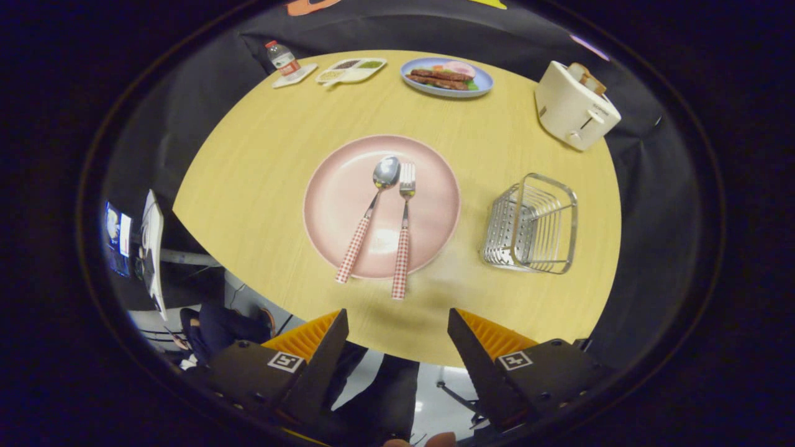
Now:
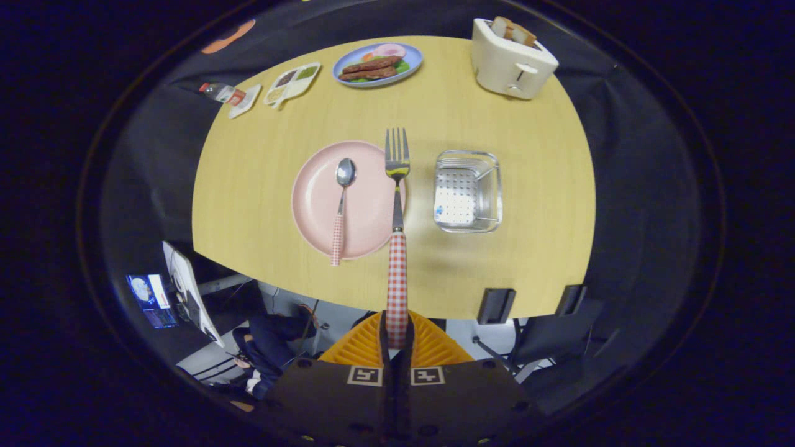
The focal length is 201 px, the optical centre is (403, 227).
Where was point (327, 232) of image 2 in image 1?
[341, 236]
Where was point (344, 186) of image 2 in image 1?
[381, 187]
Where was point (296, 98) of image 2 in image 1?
[351, 84]
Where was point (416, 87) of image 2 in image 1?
[480, 109]
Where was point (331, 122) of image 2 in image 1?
[384, 116]
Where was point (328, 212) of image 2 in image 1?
[350, 212]
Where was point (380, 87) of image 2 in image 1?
[445, 98]
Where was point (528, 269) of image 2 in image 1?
[552, 320]
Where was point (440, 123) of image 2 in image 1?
[500, 150]
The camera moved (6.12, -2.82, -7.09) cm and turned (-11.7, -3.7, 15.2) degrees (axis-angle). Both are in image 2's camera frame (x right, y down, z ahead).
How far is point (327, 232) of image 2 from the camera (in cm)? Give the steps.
Same point in image 1: (341, 236)
Lens distortion: small
Corrected for the turn = (341, 236) rotated by (11.7, 3.7, -15.2) degrees = (354, 210)
Shift in x = 354 - 327 = 27 px
Pixels from centre = 354 - 403 = -49 px
Depth = (focal length * move right - pixels from centre * move ahead) / shift = (201 * 6.12 - (-49) * (-7.09)) / 27 = (1230.12 - 347.41) / 27 = 882.71 / 27 = 32.7 cm
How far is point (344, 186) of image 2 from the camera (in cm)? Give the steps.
Same point in image 1: (381, 187)
Lens distortion: too large to triangulate
Estimated depth ~ 31.4 cm
